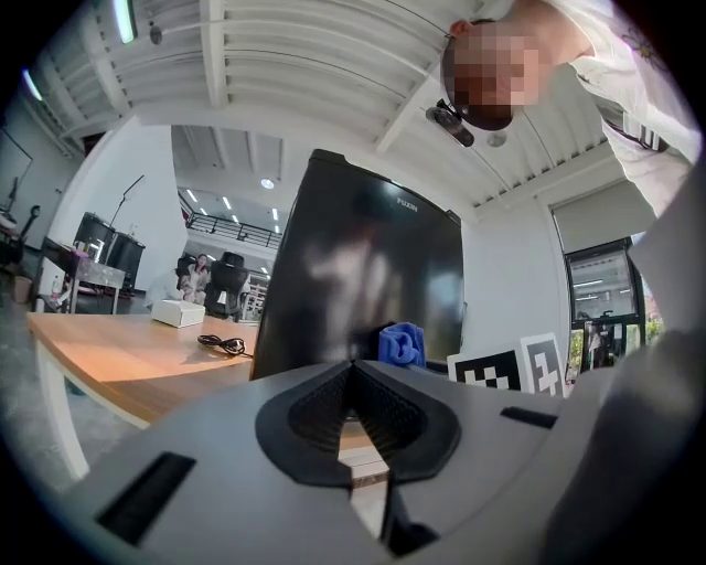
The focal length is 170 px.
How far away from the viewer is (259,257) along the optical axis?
4883mm

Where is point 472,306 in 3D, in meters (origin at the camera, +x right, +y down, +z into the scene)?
(1.847, 0.416, 2.200)

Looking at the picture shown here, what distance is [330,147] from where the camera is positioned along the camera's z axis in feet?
5.141

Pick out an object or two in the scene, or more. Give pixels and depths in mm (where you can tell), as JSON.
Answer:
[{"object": "table", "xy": [98, 360]}, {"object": "black fridge", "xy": [365, 265], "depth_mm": 272}, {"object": "white box", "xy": [179, 315]}, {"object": "cloth", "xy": [403, 344], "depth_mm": 227}, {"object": "dark cable", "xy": [227, 344]}]

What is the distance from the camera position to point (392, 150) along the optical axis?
173.2cm

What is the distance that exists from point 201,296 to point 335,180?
326.6cm

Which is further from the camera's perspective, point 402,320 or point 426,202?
point 426,202

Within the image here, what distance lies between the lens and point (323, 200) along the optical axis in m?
0.266

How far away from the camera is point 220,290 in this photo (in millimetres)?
1821

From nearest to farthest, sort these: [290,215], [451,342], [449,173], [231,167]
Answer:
1. [290,215]
2. [451,342]
3. [449,173]
4. [231,167]

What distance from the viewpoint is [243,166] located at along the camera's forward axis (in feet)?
12.575

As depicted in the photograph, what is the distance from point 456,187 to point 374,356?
2.817 metres

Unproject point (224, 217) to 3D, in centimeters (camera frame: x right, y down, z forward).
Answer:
(-425.5, -205.1, 461.2)

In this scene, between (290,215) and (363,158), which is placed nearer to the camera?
(290,215)

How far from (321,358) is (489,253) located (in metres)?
2.892

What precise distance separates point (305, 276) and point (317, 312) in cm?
5.6

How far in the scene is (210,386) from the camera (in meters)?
0.227

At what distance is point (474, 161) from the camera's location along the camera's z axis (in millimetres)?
1577
